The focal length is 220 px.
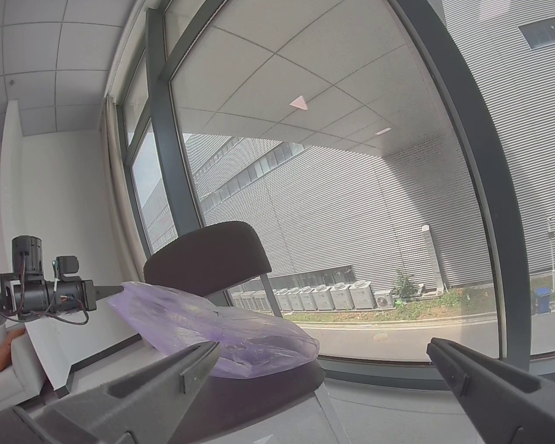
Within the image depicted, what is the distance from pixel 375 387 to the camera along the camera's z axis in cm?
68.7

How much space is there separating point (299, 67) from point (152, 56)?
142.4cm

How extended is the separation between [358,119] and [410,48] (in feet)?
0.904

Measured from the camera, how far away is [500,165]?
0.298m

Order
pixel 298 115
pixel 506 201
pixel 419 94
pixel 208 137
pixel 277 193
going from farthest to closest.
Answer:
pixel 208 137, pixel 277 193, pixel 298 115, pixel 419 94, pixel 506 201

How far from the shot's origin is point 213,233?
71.7cm

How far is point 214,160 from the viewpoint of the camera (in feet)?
4.135

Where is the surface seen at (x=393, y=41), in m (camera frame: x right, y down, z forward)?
(0.322, -0.555, 0.514)

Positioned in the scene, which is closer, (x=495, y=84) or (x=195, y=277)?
(x=495, y=84)

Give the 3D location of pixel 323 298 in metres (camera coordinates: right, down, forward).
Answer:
(0.188, 0.326, 0.911)

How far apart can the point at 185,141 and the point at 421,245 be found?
1512 millimetres

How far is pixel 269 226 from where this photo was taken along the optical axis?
41.29 inches

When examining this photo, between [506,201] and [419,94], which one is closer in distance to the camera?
[506,201]

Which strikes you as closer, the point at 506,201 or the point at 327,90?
the point at 506,201

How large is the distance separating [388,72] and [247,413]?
90.4 cm

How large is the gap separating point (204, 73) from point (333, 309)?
4.704 ft

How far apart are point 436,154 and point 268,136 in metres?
0.668

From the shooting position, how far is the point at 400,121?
1.851ft

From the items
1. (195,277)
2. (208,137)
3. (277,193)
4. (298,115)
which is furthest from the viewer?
(208,137)

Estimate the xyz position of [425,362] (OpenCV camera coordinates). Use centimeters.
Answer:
(52.2, 52.1, 61.9)

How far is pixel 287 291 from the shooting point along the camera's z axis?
3.474 feet

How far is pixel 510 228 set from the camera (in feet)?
0.982

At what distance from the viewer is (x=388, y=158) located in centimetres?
61.5
